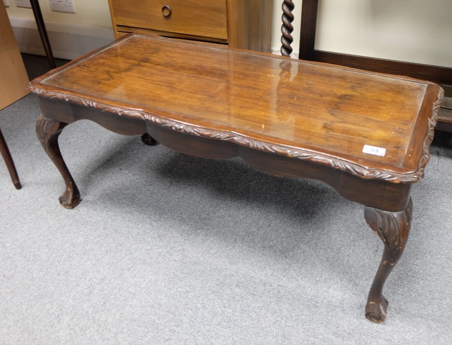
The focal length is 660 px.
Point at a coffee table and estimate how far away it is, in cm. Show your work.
Position in the image: (256, 120)
Edges: (35, 79), (427, 158)
Size in the image = sqrt((427 - 35)**2 + (158 - 79)**2) = 400 px
True size ~ 93.7 cm
Distance = focal length * true size / size in the image = 660 * 93.7 / 400 = 154.6 cm
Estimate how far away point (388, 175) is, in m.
1.307
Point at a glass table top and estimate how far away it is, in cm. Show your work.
Position in the image: (255, 95)
Edges: (40, 82), (415, 122)
Size in the image = sqrt((415 - 40)**2 + (122 - 82)**2) = 377 px
True size ~ 91.3 cm
Distance = focal length * true size / size in the image = 660 * 91.3 / 377 = 159.8 cm
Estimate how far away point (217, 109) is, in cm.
153.2
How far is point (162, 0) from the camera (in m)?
2.070
